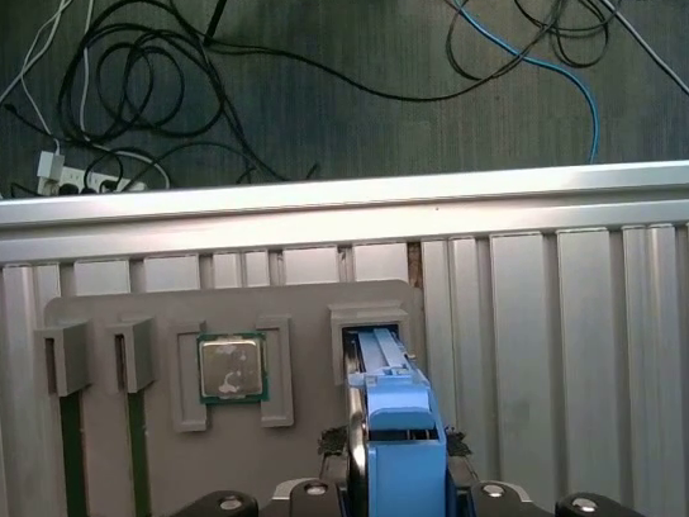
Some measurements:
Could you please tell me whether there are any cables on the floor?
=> Yes, there are several cables on the floor.
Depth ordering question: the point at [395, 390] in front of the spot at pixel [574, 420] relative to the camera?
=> yes
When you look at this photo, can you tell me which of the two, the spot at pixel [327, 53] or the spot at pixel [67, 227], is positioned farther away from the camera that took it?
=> spot at pixel [327, 53]
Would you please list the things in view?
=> A gripper, a blue object, a grey fixture plate with holders, a square metal-topped chip, green boards, a ridged metal surface, cables and a white power strip.
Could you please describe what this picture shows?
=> A gripper holds a blue object at a slot in a grey fixture plate on a ridged metal surface, with a chip-like part and green boards held nearby and tangled cables on the floor beyond.
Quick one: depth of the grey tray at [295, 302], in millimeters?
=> 282
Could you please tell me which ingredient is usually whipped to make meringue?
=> Egg whites, usually with sugar.
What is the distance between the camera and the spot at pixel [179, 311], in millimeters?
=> 280
